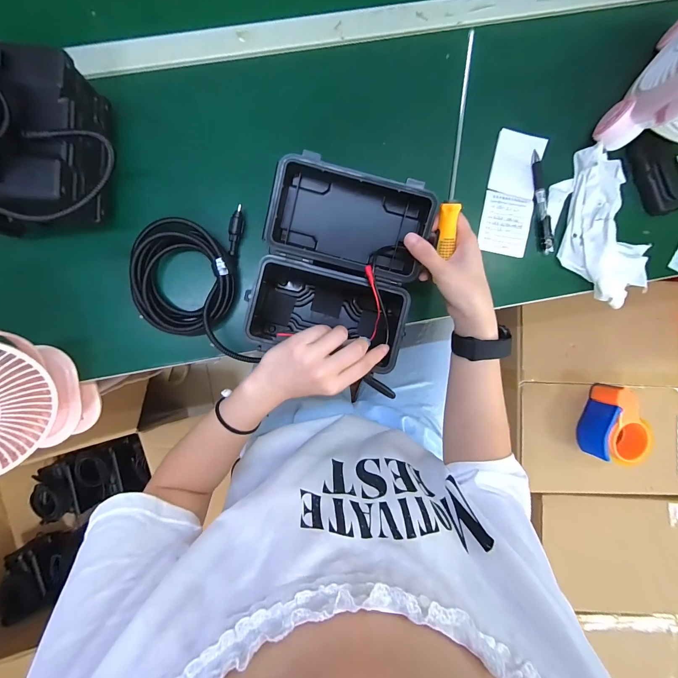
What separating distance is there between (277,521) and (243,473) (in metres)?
0.220

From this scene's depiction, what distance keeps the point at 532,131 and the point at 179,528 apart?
65.9 cm

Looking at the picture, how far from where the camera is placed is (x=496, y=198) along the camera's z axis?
447 mm

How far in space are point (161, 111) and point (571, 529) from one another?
1.135 meters

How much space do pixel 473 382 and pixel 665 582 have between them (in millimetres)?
703

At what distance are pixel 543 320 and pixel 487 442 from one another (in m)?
0.396

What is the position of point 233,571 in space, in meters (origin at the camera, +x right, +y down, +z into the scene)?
(-0.082, 0.178, 0.248)

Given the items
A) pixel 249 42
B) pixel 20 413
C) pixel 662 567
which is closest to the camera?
pixel 20 413

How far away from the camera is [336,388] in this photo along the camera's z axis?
12.98 inches

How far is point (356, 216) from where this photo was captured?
14.76 inches

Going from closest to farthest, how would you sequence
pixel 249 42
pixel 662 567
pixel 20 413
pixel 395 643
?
1. pixel 395 643
2. pixel 20 413
3. pixel 249 42
4. pixel 662 567

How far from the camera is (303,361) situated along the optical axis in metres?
0.324

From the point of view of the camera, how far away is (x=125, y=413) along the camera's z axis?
0.864 metres

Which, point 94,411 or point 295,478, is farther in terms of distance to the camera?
point 94,411

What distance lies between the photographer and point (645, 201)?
45.2 centimetres

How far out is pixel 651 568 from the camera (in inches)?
26.65

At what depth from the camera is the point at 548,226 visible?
44.2 centimetres

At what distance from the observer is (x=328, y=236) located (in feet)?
1.241

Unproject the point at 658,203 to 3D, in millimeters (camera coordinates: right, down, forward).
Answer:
(438, -188, 445)

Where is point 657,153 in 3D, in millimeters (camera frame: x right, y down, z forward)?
(436, -257, 443)

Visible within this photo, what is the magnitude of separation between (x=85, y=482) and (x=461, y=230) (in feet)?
3.966

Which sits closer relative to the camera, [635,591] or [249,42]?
[249,42]
